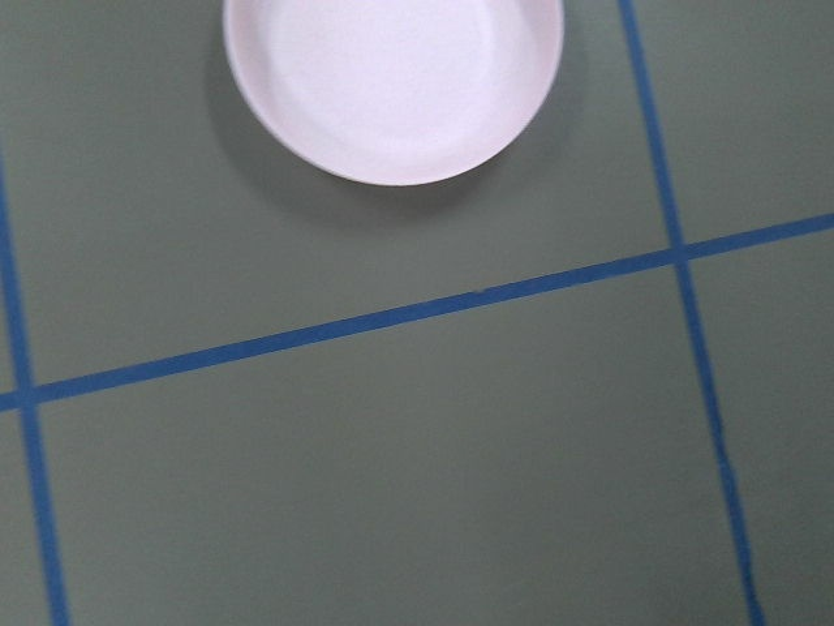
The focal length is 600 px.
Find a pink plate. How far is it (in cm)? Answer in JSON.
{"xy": [386, 91], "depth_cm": 37.3}
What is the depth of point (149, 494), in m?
0.35
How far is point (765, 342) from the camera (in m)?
0.40
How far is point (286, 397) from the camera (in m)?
0.36
